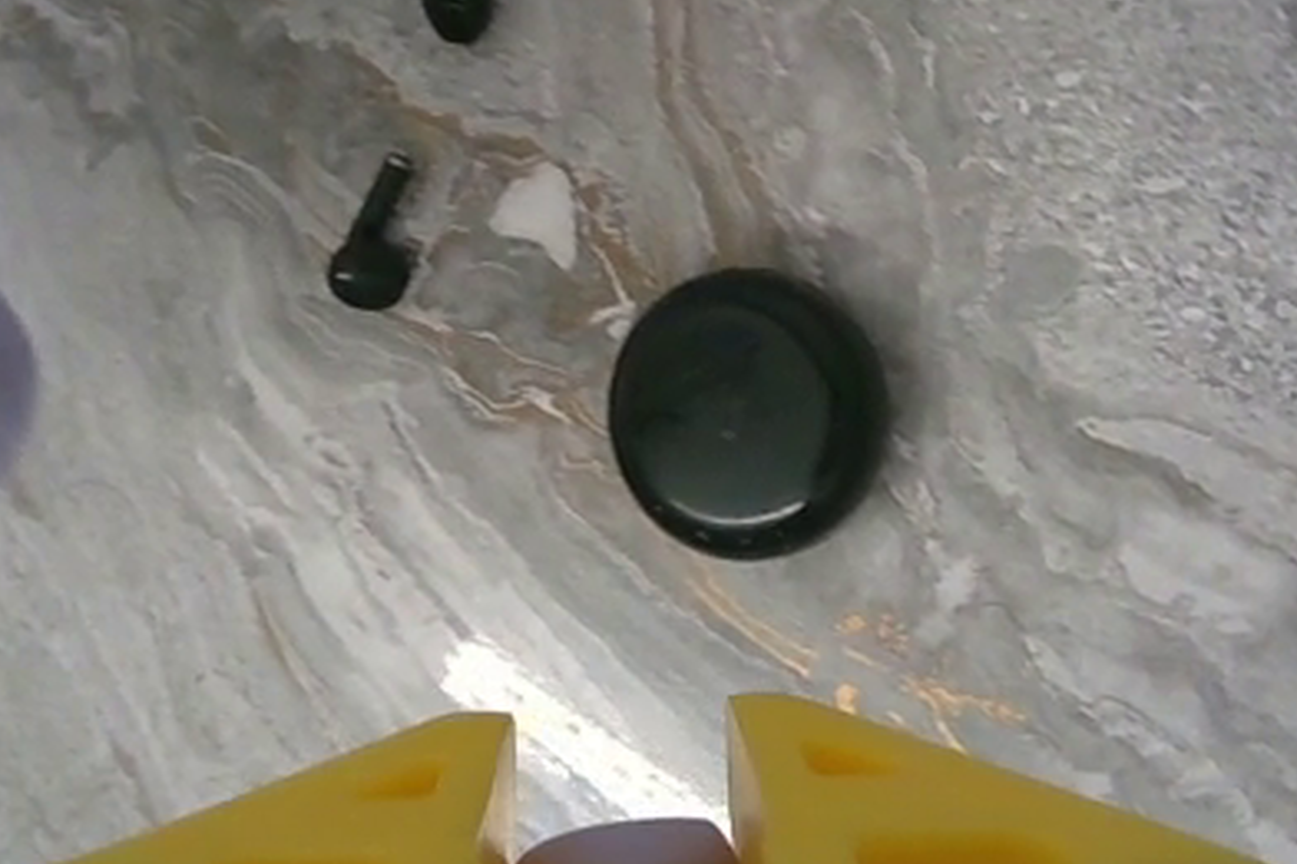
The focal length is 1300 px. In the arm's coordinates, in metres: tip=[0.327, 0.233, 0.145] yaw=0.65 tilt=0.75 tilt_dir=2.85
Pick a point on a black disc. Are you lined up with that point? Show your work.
Black disc: at (749, 408)
Going straight down, the gripper lands at: (1014, 589)
Error right in the picture ≈ -0.037 m
Error up in the picture ≈ 0.029 m
Picture right, in the arm's axes = (cos(yaw), sin(yaw)) = (cos(0.65), sin(0.65)) = (0.796, 0.605)
Picture up, in the arm's axes = (-sin(yaw), cos(yaw)) = (-0.605, 0.796)
Move = error right × picture right + error up × picture up = -0.037 × (0.796, 0.605) + 0.029 × (-0.605, 0.796) = (-0.047, 0.001) m
Goal = tip + move = (0.327, 0.233) + (-0.047, 0.001) = (0.280, 0.234) m
Distance to move = √((-0.047)² + 0.001²) = 0.047 m
Lined up (within 0.02 m)? 0.047 ≥ 0.02, so no
